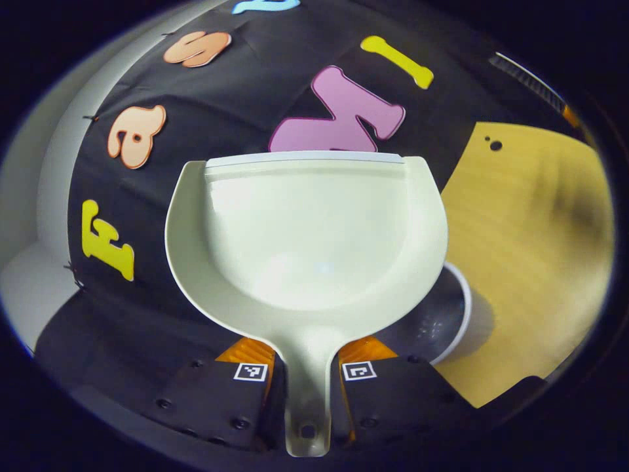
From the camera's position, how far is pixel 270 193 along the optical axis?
134mm

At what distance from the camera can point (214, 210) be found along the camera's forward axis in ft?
0.436

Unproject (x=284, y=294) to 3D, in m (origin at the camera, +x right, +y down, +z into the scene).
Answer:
(-0.019, 0.042, 0.127)

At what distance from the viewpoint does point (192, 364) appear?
2.60 inches

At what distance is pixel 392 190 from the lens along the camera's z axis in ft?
0.449

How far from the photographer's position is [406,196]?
137 millimetres

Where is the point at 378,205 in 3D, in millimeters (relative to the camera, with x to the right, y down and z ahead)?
(43, -23, 135)

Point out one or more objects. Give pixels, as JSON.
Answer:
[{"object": "white garbage bin", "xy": [450, 315]}, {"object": "cream dustpan", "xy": [309, 229]}]

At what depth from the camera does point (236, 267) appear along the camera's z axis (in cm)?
12.9

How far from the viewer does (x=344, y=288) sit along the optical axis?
0.127 metres

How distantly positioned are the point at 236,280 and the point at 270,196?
0.066 m

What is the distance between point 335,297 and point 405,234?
0.219 feet

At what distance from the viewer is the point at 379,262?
0.130m
